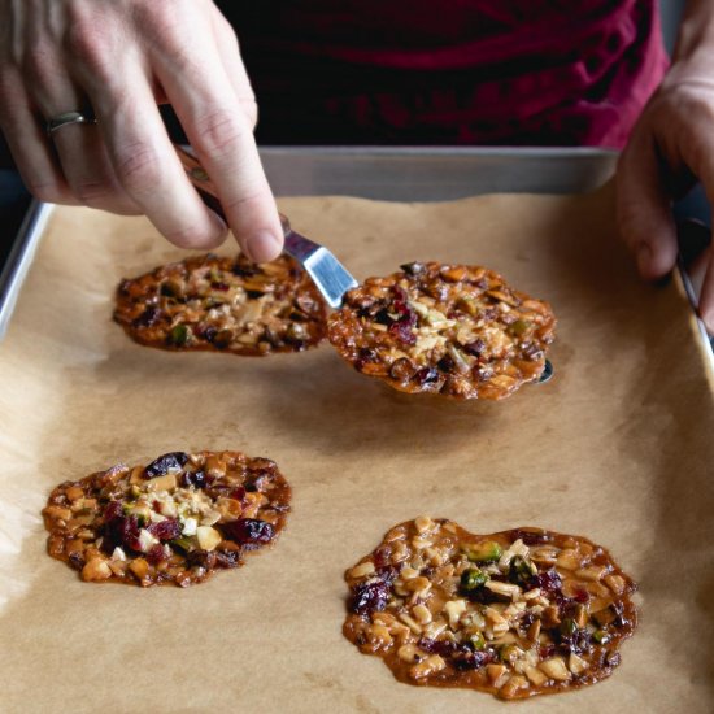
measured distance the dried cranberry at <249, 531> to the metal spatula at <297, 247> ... 6 inches.
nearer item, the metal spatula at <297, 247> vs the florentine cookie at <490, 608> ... The florentine cookie.
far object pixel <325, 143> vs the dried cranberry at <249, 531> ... Pixel <325, 143>.
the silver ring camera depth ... 25 inches.
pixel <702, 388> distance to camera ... 26 inches.
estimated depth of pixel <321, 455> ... 26 inches.
